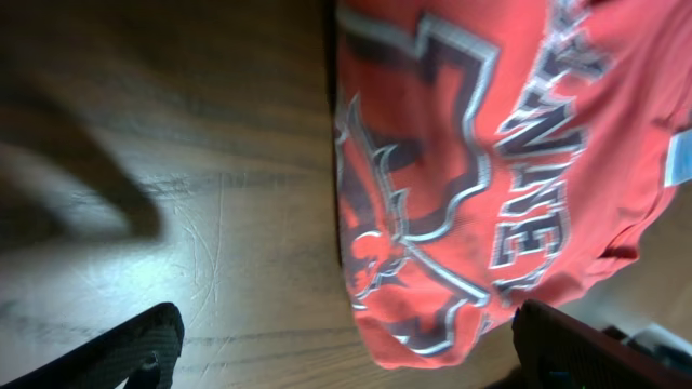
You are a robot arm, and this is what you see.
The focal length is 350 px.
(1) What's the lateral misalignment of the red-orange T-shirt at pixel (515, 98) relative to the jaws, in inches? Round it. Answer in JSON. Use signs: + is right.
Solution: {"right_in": 2}
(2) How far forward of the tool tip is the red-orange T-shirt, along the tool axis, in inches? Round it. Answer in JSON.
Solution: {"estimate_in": 2}
